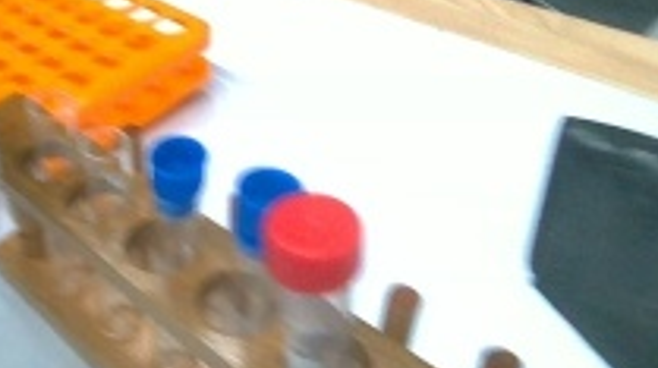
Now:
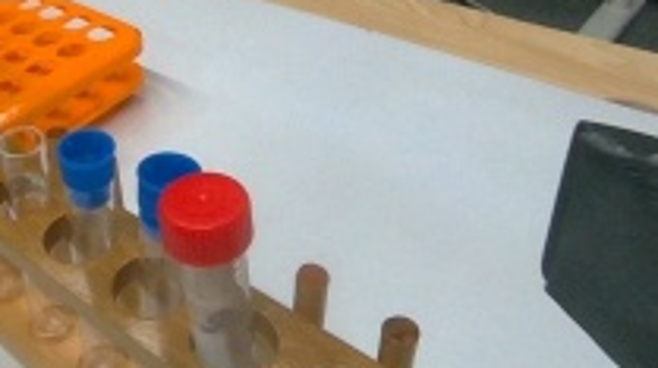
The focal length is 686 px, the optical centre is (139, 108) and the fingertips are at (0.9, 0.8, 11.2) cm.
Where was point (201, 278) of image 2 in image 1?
[302, 303]
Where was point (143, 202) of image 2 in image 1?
[239, 218]
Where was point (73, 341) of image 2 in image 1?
[141, 343]
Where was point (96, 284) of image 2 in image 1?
[176, 293]
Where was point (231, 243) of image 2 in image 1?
[341, 272]
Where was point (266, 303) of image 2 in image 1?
[364, 330]
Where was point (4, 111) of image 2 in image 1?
[73, 103]
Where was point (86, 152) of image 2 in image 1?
[176, 160]
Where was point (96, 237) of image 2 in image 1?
[178, 245]
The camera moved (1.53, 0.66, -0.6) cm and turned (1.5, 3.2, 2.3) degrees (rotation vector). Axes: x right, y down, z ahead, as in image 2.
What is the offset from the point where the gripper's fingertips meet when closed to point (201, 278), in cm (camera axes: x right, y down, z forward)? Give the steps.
Match in image 1: (302, 303)
Lens distortion: small
With the camera's turn undone = (302, 303) rotated by (-1.5, -3.2, -2.3) degrees = (271, 314)
Parallax in x = 271 - 201 = 70 px
Pixels from centre = 271 - 139 = 132 px
Depth = (focal length * move right - pixels from centre * move ahead) / parallax = (686 * 1.53 - 132 * (-0.6)) / 70 = (1049.58 - (-79.2)) / 70 = 1128.78 / 70 = 16.1 cm
Right of the camera = (x - centre x) * depth / focal length = (201 - 139) * 16.1 / 686 = 1.5 cm
Down from the camera = (y - centre y) * depth / focal length = (278 - 108) * 16.1 / 686 = 4.0 cm
Offset = (right, down, depth) - fingertips = (1.5, 4.0, 16.1) - (0.9, 0.8, 11.2) = (0.6, 3.2, 4.9) cm
Is that point where the fingertips would close? no
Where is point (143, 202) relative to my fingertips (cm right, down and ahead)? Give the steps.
Match in image 1: (239, 218)
Lens distortion: small
With the camera's turn undone = (239, 218) rotated by (-1.5, -3.2, -2.3) degrees = (205, 232)
Parallax in x = 205 - 143 = 62 px
Pixels from centre = 205 - 139 = 66 px
Depth = (focal length * move right - pixels from centre * move ahead) / parallax = (686 * 1.53 - 66 * (-0.6)) / 62 = (1049.58 - (-39.6)) / 62 = 1089.18 / 62 = 17.6 cm
Right of the camera = (x - centre x) * depth / focal length = (143 - 139) * 17.6 / 686 = 0.1 cm
Down from the camera = (y - centre y) * depth / focal length = (202 - 108) * 17.6 / 686 = 2.4 cm
Offset = (right, down, depth) - fingertips = (0.1, 2.4, 17.6) - (0.9, 0.8, 11.2) = (-0.8, 1.6, 6.4) cm
Is that point where the fingertips would close? no
